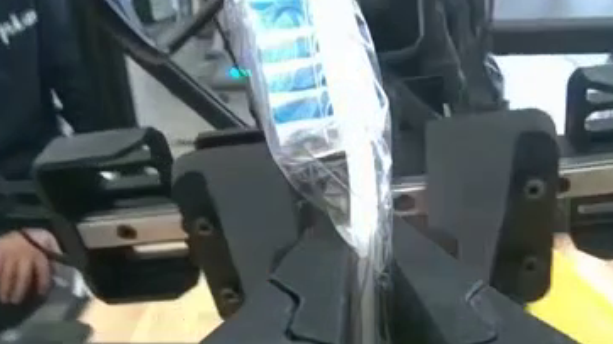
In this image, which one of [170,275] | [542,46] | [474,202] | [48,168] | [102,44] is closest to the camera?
[474,202]

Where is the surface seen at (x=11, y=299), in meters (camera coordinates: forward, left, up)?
(0.537, 0.282, -0.121)

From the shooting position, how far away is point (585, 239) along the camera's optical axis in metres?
0.161

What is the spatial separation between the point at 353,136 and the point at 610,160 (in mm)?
85

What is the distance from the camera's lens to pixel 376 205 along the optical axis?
0.096m

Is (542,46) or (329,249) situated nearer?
(329,249)

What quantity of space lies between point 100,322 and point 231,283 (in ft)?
1.294

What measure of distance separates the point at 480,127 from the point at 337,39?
0.048 meters

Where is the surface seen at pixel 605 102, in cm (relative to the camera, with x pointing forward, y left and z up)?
(13.7, -7.6, 1.8)

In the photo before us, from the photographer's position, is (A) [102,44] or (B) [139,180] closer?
(B) [139,180]

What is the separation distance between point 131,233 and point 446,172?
0.303 ft

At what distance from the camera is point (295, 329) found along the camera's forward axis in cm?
6.3

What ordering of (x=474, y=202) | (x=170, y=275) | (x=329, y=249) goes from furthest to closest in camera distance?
(x=170, y=275) > (x=474, y=202) > (x=329, y=249)

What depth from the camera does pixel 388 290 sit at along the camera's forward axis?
8.6cm

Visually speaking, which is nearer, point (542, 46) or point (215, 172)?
point (215, 172)

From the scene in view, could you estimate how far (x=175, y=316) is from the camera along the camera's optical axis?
0.498 metres

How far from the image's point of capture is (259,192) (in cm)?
14.0

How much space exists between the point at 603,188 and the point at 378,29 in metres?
0.075

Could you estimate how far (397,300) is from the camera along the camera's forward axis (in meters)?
0.082

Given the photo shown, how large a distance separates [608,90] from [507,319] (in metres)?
0.094

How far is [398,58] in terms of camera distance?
158 millimetres

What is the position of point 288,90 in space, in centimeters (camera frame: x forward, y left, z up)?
(10.3, 0.3, 1.5)

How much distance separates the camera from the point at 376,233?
0.307 ft
